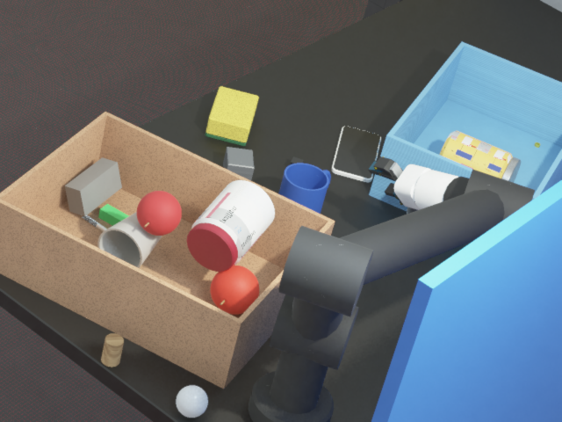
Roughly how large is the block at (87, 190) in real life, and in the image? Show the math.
Physical size: about 9.7 cm
Edge pixels: (68, 205), (118, 167)
Apparent size = sqrt((118 - 68)^2 + (205 - 167)^2) = 63 px
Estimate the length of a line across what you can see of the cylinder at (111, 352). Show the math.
Physical size: about 4.5 cm
Edge pixels: (109, 366), (115, 334)
Apparent size = sqrt((115 - 109)^2 + (366 - 334)^2) = 33 px
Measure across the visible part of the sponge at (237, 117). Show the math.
Physical size: about 7.0 cm
Edge pixels: (211, 110), (252, 121)
Apparent size = sqrt((252 - 211)^2 + (121 - 110)^2) = 42 px
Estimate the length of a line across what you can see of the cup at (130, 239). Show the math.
Physical size: about 6.7 cm
Edge pixels: (112, 226), (149, 253)
Apparent size = sqrt((149 - 112)^2 + (253 - 226)^2) = 46 px
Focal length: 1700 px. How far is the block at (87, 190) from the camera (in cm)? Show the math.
Distance = focal length * physical size / apparent size = 1700 * 9.7 / 63 = 261.7 cm
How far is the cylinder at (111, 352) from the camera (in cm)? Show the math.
Distance = focal length * physical size / apparent size = 1700 * 4.5 / 33 = 231.8 cm
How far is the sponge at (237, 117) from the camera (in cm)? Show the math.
Distance = focal length * physical size / apparent size = 1700 * 7.0 / 42 = 283.3 cm
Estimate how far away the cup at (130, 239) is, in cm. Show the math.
Distance = focal length * physical size / apparent size = 1700 * 6.7 / 46 = 247.6 cm
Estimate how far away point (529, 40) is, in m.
3.334
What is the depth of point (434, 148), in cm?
294.5
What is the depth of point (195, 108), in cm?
289.2
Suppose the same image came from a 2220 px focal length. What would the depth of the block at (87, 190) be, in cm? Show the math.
Distance = focal length * physical size / apparent size = 2220 * 9.7 / 63 = 341.8 cm
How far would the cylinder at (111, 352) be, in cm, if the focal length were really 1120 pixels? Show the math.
Distance = focal length * physical size / apparent size = 1120 * 4.5 / 33 = 152.7 cm
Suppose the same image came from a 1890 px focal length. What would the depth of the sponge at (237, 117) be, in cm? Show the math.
Distance = focal length * physical size / apparent size = 1890 * 7.0 / 42 = 315.0 cm
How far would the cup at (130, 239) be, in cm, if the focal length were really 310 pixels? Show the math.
Distance = focal length * physical size / apparent size = 310 * 6.7 / 46 = 45.2 cm
